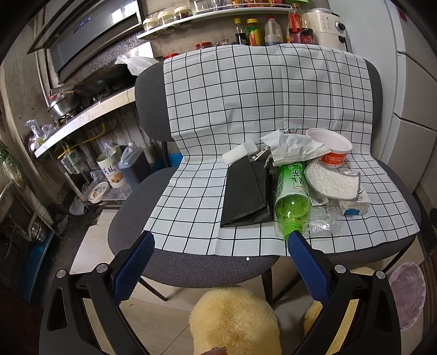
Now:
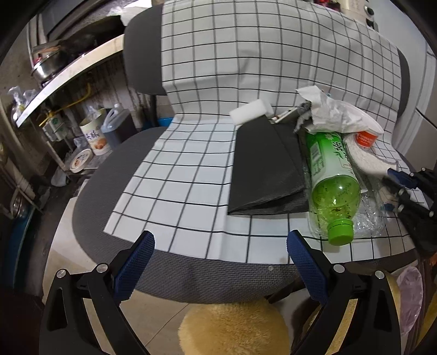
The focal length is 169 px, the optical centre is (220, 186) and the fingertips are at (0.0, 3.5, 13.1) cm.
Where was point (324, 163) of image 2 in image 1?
[282, 187]
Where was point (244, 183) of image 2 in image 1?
[230, 207]
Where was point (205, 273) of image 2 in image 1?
[206, 264]
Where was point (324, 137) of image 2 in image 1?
[286, 167]
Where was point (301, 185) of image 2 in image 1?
[262, 204]
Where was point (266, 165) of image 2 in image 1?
[243, 194]
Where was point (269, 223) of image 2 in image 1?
[247, 230]
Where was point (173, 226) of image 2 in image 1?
[185, 237]
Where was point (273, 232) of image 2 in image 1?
[250, 236]
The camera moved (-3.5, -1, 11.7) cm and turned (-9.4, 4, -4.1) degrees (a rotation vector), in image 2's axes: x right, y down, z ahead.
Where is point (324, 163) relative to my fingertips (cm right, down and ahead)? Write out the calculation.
Match in image 1: (282, 187)
Lens distortion: too large to triangulate
Depth by eye: about 17.6 cm
Right of the camera: about 12.8 cm
Down from the camera: about -2.8 cm
Offset = (right, down, depth) - fingertips = (12.8, -2.8, 17.6) - (0.0, 3.5, 13.1) = (12.8, -6.3, 4.5) cm
Is that point where the fingertips would close? no
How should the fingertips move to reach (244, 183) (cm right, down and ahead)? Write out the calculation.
Match in image 1: (230, 207)
Lens distortion: small
Without the rotation = (230, 207) rotated by (9.4, -4, 4.1) degrees = (218, 179)
Parallax in x = 218 - 244 = -26 px
Pixels from centre = 218 - 220 = -2 px
Depth = (focal length * move right - pixels from centre * move ahead) / parallax = (169 * (-3.5) - (-2) * 11.7) / (-26) = (-591.5 - (-23.4)) / (-26) = -568.1 / (-26) = 21.9 cm
Right of the camera = (x - centre x) * depth / focal length = (244 - 220) * 21.9 / 169 = 3.1 cm
Down from the camera = (y - centre y) * depth / focal length = (183 - 186) * 21.9 / 169 = -0.4 cm
Offset = (right, down, depth) - fingertips = (3.1, -0.4, 21.9) - (0.0, 3.5, 13.1) = (3.1, -3.9, 8.8) cm
Is that point where the fingertips would close? no
